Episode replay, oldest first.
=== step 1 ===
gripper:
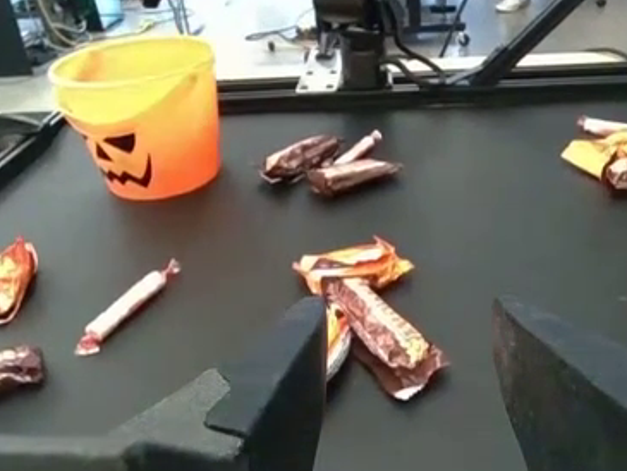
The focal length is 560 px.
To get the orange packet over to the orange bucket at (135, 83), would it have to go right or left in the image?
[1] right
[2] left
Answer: [2] left
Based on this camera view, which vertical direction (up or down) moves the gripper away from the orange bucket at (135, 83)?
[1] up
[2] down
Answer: [2] down
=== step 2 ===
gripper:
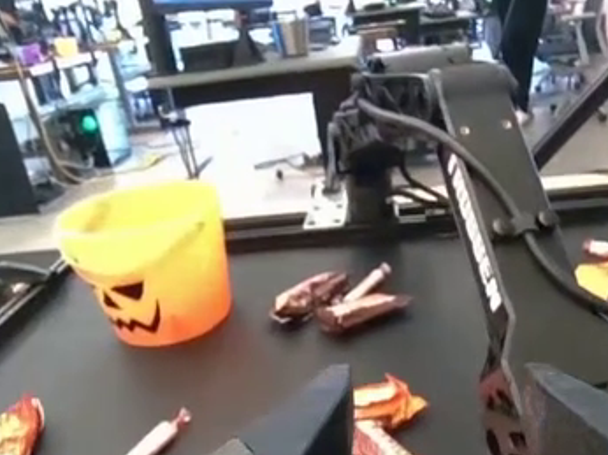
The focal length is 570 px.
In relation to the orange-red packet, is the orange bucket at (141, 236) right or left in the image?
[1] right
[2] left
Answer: [1] right
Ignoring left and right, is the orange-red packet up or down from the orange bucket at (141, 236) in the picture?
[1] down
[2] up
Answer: [1] down
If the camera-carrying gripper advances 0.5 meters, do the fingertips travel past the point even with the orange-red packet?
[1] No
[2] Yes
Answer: [2] Yes
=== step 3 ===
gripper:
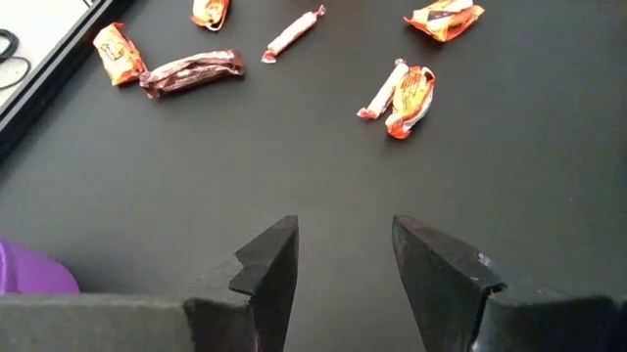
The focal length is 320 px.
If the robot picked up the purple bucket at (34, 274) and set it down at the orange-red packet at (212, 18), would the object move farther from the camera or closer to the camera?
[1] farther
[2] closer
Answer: [1] farther
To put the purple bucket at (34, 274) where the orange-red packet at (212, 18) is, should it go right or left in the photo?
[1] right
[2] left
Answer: [1] right
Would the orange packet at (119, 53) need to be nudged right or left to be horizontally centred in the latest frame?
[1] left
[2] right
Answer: [2] right
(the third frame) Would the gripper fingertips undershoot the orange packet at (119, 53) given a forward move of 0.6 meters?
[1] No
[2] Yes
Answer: [1] No
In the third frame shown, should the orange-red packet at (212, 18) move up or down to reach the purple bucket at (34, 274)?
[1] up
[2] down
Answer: [2] down
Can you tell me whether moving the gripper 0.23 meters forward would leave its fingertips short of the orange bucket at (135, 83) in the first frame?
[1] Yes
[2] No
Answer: [1] Yes
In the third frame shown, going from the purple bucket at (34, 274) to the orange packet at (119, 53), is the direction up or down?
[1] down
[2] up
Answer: [2] up
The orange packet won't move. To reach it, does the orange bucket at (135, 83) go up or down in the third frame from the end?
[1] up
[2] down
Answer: [2] down
